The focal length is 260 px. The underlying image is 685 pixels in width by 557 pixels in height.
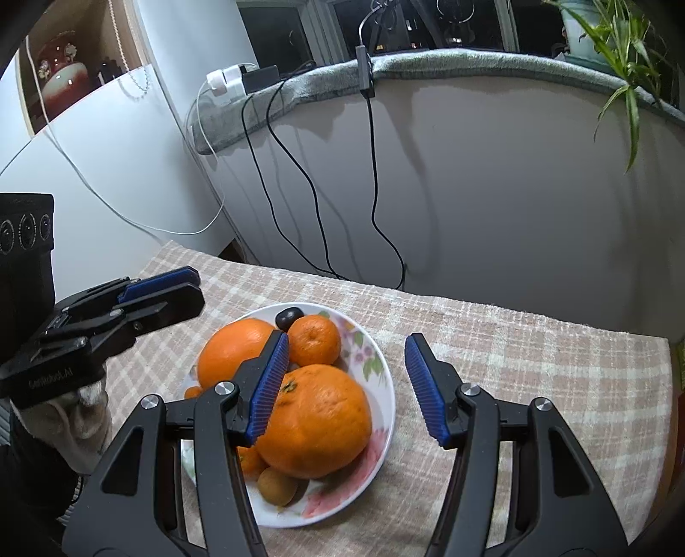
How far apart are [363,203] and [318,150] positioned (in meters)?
0.11

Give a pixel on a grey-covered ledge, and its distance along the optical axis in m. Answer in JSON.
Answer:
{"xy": [471, 60], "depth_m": 0.184}

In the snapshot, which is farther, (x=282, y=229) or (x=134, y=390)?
(x=282, y=229)

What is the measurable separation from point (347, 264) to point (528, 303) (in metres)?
0.36

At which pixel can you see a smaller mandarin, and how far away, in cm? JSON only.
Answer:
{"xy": [315, 339], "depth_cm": 16.7}

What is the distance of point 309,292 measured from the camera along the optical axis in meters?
0.27

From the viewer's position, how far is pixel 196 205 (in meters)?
0.54

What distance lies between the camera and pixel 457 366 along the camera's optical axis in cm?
17.6

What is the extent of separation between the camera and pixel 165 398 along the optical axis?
0.21 meters

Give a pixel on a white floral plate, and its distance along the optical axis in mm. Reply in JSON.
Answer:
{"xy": [377, 386], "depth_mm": 156}

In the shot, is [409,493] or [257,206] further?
[257,206]

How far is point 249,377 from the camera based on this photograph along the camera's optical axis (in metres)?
0.08

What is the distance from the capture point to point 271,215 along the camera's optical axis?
0.54m

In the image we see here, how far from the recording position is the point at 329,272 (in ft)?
1.96

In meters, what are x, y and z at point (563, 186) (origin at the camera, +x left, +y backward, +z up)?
(-0.268, -0.228, 0.104)

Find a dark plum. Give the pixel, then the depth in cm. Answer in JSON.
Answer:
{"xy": [287, 317], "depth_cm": 19.5}

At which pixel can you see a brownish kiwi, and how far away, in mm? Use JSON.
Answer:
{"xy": [276, 486], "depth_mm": 110}

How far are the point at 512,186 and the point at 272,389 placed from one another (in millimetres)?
334

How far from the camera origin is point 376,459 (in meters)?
0.12

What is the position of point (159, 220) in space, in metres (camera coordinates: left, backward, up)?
(0.402, -0.461, 0.109)

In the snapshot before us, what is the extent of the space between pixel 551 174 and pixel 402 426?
31.3 cm

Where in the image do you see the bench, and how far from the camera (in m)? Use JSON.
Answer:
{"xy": [514, 343], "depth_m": 0.172}
